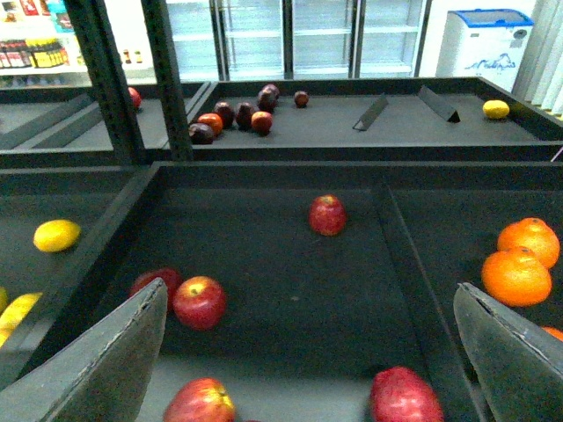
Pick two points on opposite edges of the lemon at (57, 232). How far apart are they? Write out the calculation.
Actual size ≈ 6.9 cm
Edges: (57, 220), (57, 251)
Apparent size = 251 - 220 = 31 px
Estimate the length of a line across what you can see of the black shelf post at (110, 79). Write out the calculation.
Actual size ≈ 7.8 cm
Edges: (92, 85), (124, 75)
Apparent size = √((124 - 92)² + (85 - 75)²) = 34 px
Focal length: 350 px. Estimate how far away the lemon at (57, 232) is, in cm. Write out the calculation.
Depth = focal length × actual size / apparent size = 350 × 6.9 / 31 = 77.9 cm
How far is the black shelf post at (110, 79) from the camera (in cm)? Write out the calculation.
Depth = focal length × actual size / apparent size = 350 × 7.8 / 34 = 80.3 cm
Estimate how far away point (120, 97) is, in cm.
86.7
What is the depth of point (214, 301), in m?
0.551
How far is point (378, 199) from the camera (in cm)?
85.1
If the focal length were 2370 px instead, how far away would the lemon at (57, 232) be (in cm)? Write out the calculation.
Depth = focal length × actual size / apparent size = 2370 × 6.9 / 31 = 527.5 cm
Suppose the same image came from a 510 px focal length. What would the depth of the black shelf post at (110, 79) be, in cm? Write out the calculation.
Depth = focal length × actual size / apparent size = 510 × 7.8 / 34 = 117.0 cm
